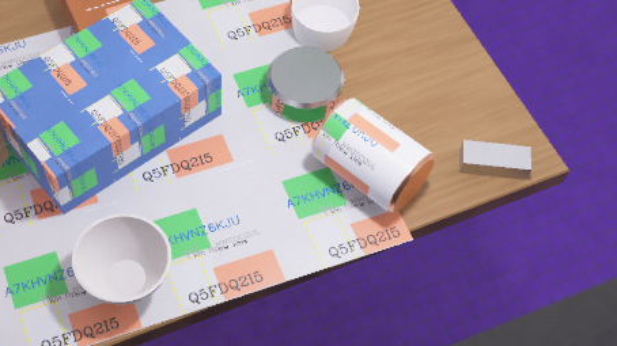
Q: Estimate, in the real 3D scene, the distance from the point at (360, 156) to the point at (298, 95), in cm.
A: 12
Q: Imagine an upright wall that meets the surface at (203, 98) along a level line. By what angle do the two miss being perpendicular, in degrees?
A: 90
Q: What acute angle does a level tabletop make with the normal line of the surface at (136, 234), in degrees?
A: 27
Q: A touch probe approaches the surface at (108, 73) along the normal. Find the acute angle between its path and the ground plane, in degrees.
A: 90
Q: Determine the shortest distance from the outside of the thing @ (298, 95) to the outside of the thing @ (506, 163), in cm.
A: 14
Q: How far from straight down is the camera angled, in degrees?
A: 33
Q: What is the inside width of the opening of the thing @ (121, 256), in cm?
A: 9
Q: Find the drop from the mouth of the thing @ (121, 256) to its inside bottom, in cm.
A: 5
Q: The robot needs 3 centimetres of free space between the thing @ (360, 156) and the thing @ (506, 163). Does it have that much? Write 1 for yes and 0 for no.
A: 1
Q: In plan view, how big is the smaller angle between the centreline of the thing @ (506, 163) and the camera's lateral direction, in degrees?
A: 4
